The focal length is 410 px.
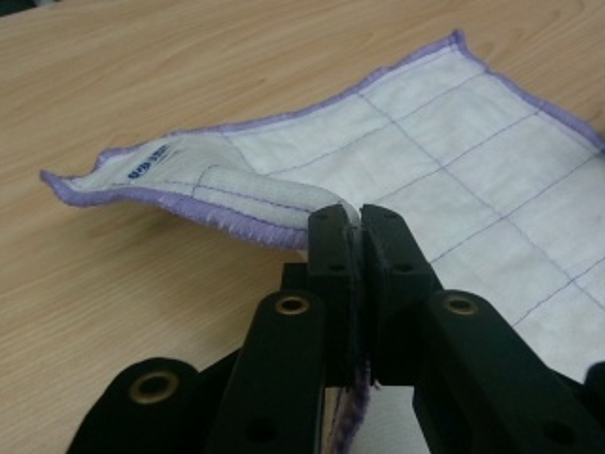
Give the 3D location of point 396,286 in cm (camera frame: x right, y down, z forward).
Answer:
(1.7, 1.1, 7.6)

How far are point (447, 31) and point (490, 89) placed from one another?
2.99 inches

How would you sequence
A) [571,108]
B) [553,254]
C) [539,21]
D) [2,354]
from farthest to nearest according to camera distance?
[539,21] → [571,108] → [553,254] → [2,354]

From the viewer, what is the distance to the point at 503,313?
7.23 inches

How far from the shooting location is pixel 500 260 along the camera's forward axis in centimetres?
20.0

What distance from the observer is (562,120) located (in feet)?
0.838

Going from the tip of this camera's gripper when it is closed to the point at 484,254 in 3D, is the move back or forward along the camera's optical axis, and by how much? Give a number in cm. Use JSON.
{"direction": "forward", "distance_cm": 8.9}

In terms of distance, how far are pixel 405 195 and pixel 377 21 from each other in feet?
0.592

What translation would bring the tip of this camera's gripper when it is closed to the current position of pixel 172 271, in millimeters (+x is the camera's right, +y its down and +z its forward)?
(-76, 14, 89)

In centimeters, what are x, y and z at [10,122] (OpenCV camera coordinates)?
(-18.6, -6.7, 26.5)

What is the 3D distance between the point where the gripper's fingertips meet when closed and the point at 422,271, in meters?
0.038

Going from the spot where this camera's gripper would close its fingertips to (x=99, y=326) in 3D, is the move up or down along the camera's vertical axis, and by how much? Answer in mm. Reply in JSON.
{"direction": "down", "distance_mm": 37}

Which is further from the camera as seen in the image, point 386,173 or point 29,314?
point 386,173

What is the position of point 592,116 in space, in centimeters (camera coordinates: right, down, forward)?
(19.0, -7.2, 26.1)

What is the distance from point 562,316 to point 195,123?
0.229 metres

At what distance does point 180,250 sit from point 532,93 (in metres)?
0.251

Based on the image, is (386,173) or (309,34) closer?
(386,173)

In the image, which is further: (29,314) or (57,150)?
(57,150)

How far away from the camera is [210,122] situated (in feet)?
0.861

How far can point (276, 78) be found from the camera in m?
0.287

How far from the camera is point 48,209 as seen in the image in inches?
8.84

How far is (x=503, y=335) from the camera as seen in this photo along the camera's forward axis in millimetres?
62

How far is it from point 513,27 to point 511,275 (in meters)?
0.233

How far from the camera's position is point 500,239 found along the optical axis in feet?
0.678

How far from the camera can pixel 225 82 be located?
28.5cm

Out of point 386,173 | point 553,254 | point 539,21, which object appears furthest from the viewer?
point 539,21
